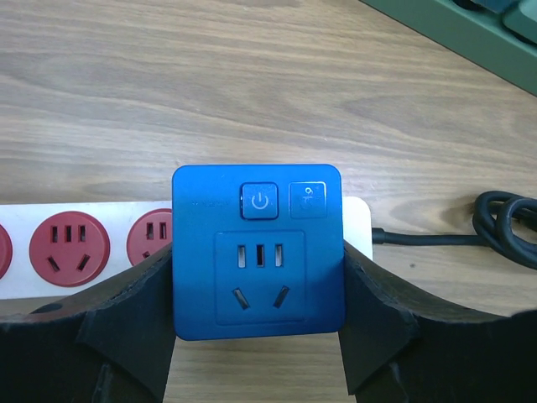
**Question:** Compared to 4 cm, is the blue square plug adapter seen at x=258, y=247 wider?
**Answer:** yes

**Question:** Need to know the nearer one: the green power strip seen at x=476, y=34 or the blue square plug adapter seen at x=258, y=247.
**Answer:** The blue square plug adapter is closer to the camera.

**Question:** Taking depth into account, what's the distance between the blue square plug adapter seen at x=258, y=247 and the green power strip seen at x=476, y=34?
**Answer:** 20.8 cm

